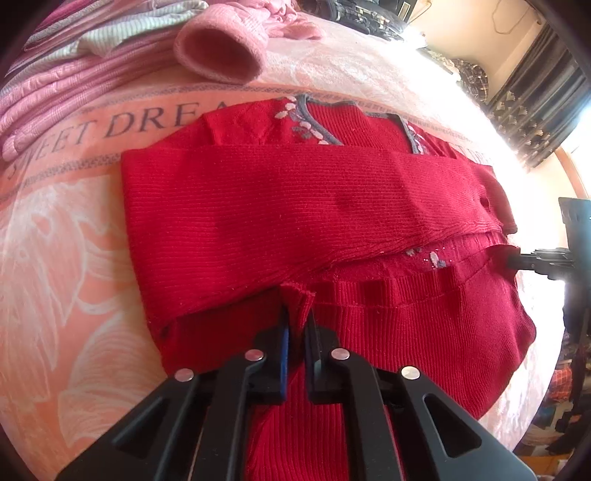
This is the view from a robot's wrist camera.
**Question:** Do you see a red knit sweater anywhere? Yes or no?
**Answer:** yes

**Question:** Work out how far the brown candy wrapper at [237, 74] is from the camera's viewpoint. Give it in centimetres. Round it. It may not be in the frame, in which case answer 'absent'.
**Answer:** absent

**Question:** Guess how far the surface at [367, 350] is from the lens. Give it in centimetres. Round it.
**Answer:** 13 centimetres

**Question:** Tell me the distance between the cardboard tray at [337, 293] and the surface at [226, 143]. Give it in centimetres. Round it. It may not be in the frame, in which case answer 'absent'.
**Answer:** absent

